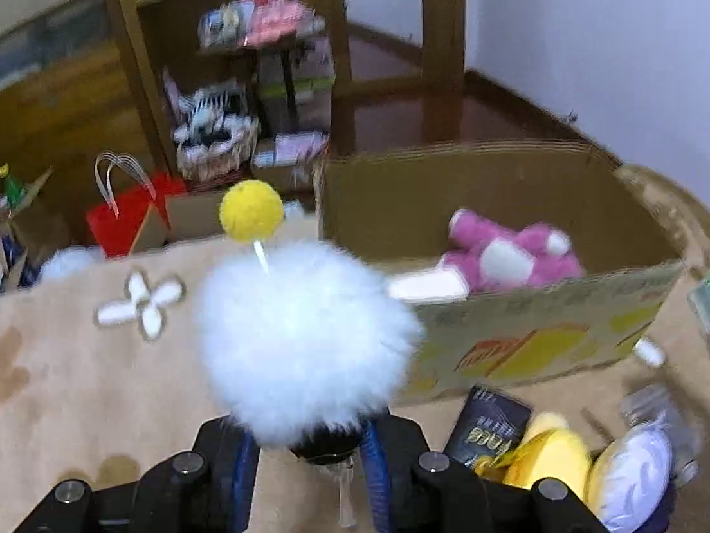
(1) Would nudging the yellow zip pouch leftward in the camera's view give it more room from the white fluffy pom-pom toy?
Solution: No.
(2) Is the x-value of the yellow ball larger than that of the black tissue pack in the image?
Solution: No.
(3) If the yellow zip pouch is towed to the left on screen, is it being pulled toward the white fluffy pom-pom toy?
Solution: Yes.
(4) If y coordinates were measured upward from the bottom edge of the photo, which of the black tissue pack or the pink plush would have the larger y?
Solution: The pink plush.
(5) If the image were mirrored left-to-right, which side would the yellow ball be on relative to the pink plush, right or left?
Solution: Right.
